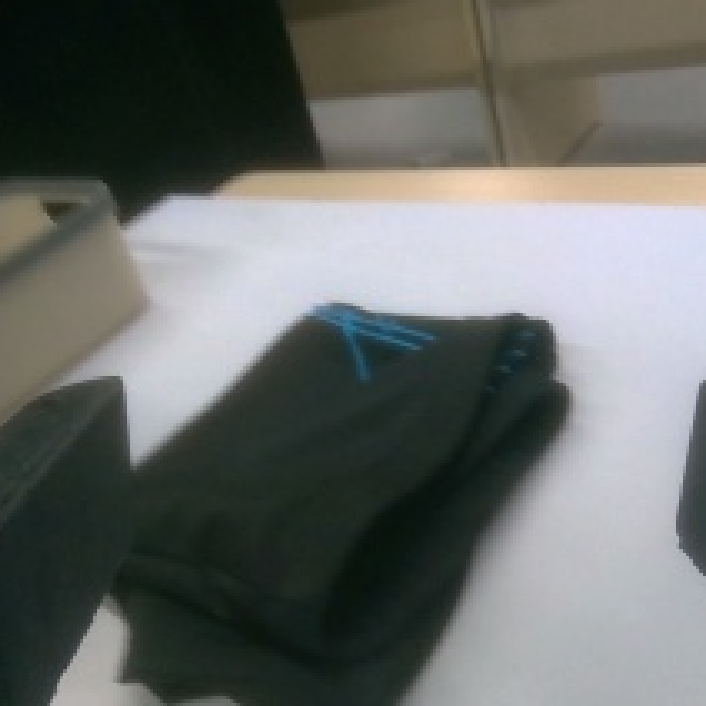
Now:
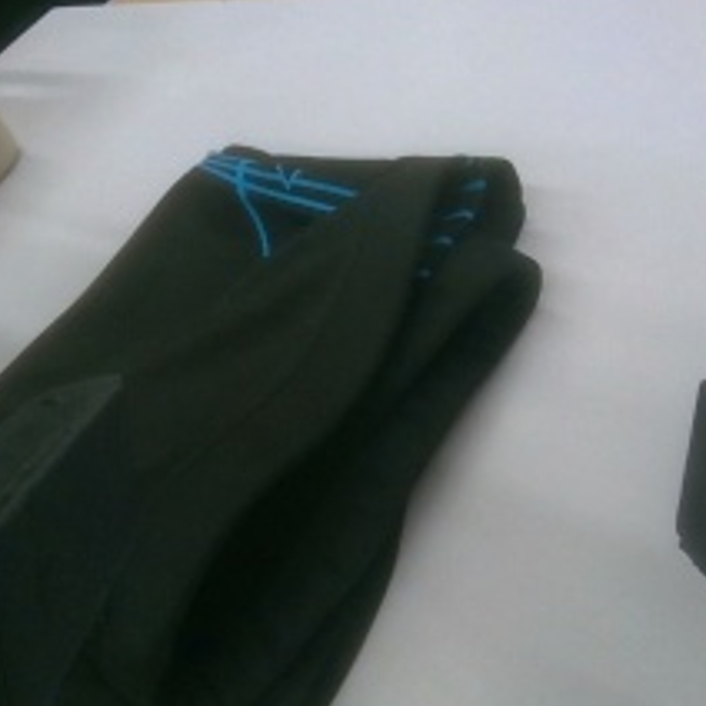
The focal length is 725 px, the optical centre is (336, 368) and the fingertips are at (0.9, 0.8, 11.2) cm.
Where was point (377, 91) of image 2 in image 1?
[444, 275]
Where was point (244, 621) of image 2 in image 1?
[366, 599]
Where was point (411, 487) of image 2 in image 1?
[478, 531]
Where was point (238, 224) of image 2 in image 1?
[342, 355]
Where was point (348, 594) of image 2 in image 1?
[435, 596]
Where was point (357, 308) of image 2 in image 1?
[443, 406]
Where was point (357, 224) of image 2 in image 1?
[439, 356]
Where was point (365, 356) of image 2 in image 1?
[450, 435]
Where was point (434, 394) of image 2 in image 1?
[494, 471]
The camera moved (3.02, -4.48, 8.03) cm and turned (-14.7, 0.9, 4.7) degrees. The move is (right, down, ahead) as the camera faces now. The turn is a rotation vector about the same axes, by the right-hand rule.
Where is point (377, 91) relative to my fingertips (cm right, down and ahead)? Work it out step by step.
Match in image 1: (444, 275)
Lens distortion: small
Without the rotation = (444, 275) rotated by (14.7, -0.9, -4.7) degrees = (423, 67)
Shift in x = 423 - 377 = 46 px
Pixels from centre = 423 - 336 = 87 px
Depth = (focal length * move right - pixels from centre * move ahead) / shift = (725 * 3.02 - 87 * 8.03) / 46 = (2189.5 - 698.61) / 46 = 1490.89 / 46 = 32.4 cm
Right of the camera = (x - centre x) * depth / focal length = (377 - 336) * 32.4 / 725 = 1.8 cm
Down from the camera = (y - centre y) * depth / focal length = (91 - 368) * 32.4 / 725 = -12.4 cm
From the fingertips = (right, down, depth) - fingertips = (1.8, -12.4, 32.4) - (0.9, 0.8, 11.2) = (0.9, -13.2, 21.2) cm
Between the fingers? no
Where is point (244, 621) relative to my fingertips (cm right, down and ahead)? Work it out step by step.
Match in image 1: (366, 599)
Lens distortion: small
Without the rotation = (366, 599) rotated by (14.7, -0.9, -4.7) degrees = (364, 403)
Shift in y = 403 - 621 = -218 px
Pixels from centre = 403 - 368 = 35 px
Depth = (focal length * move down - pixels from centre * move ahead) / shift = (725 * (-4.48) - 35 * 8.03) / (-218) = (-3248 - 281.05) / (-218) = -3529.05 / (-218) = 16.2 cm
Right of the camera = (x - centre x) * depth / focal length = (244 - 336) * 16.2 / 725 = -2.1 cm
Down from the camera = (y - centre y) * depth / focal length = (621 - 368) * 16.2 / 725 = 5.7 cm
From the fingertips = (right, down, depth) - fingertips = (-2.1, 5.7, 16.2) - (0.9, 0.8, 11.2) = (-3.0, 4.9, 5.0) cm
Between the fingers? no
